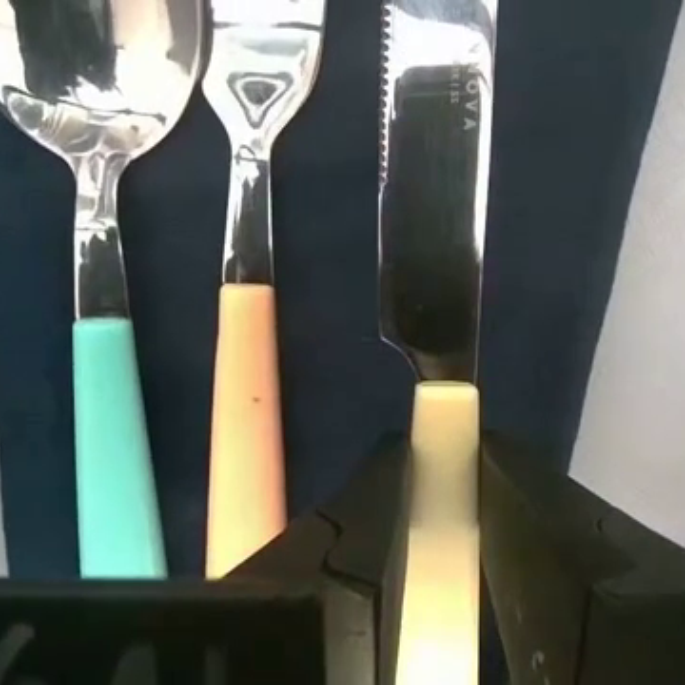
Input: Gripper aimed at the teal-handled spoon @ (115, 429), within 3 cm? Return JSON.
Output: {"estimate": false}
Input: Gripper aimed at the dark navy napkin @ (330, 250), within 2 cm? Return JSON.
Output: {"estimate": false}
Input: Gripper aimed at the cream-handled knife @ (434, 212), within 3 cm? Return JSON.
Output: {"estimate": false}
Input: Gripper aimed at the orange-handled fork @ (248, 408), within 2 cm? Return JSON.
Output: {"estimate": false}
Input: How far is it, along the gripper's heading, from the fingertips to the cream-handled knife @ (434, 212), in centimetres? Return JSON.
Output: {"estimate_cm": 1.0}
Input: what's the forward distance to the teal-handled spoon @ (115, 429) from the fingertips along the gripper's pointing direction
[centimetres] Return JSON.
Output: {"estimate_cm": 0.5}
